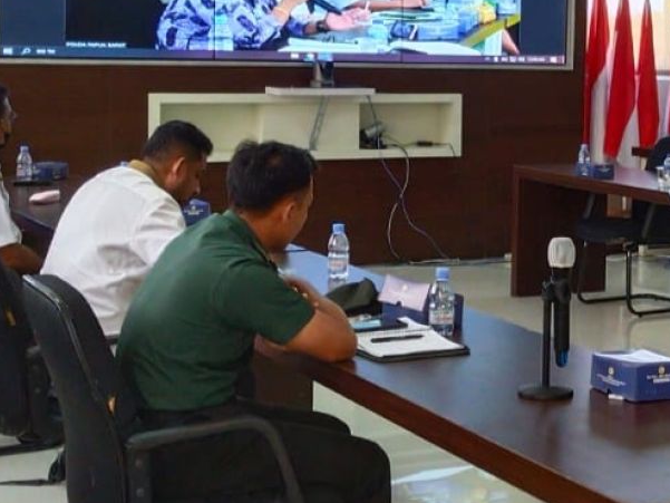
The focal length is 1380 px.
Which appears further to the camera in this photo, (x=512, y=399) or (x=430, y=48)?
(x=430, y=48)

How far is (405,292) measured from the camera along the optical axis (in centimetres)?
356

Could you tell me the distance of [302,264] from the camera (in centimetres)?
429

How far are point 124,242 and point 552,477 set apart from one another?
5.50 ft

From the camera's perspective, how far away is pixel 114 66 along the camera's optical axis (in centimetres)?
762

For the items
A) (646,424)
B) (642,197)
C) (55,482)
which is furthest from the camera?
(642,197)

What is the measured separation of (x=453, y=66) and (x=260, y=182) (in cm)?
576

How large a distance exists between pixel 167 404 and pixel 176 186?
1074 millimetres

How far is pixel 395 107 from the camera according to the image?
28.0 feet

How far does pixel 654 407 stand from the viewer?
2629 mm

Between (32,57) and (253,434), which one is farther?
(32,57)

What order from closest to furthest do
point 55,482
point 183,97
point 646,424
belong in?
1. point 646,424
2. point 55,482
3. point 183,97

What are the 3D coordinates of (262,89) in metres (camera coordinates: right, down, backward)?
(-0.42, -0.95, -8.02)

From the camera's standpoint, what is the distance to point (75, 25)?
24.6ft

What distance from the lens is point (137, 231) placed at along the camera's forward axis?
3.57 metres

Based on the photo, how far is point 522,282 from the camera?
24.6ft

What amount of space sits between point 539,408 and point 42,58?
5383 millimetres

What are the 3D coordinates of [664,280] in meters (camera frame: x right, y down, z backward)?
(1.94, 0.17, -8.13)

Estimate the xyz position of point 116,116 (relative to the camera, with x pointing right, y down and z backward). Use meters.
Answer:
(-1.22, -0.75, -7.67)

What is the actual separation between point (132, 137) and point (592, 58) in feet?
10.7

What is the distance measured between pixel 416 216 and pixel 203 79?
165 cm

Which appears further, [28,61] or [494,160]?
[494,160]

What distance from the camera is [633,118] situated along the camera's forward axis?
927 cm
